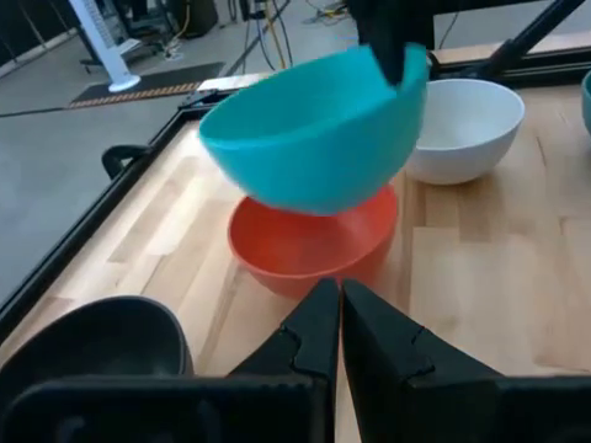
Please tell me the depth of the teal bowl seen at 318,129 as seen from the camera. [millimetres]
203 millimetres.
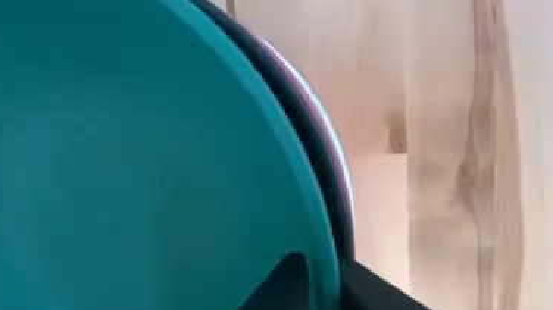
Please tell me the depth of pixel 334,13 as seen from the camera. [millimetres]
244 millimetres.
